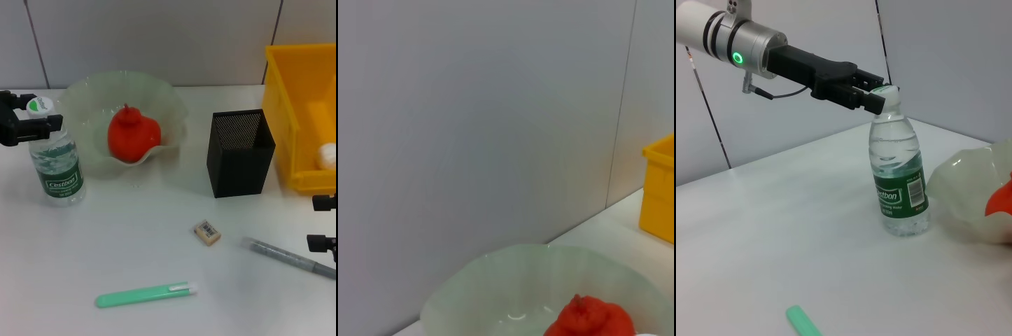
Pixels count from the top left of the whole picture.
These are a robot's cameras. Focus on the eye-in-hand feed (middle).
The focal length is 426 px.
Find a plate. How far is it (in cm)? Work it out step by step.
Location: (490, 293)
Opposite edges: (438, 290), (658, 290)
Span in the image = 658 - 438 = 220 px
True span ≈ 19.5 cm
Distance = focal length · true span / span in the image = 426 · 19.5 / 220 = 37.8 cm
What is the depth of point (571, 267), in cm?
43.0
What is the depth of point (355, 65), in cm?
29.0
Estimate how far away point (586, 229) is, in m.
0.569
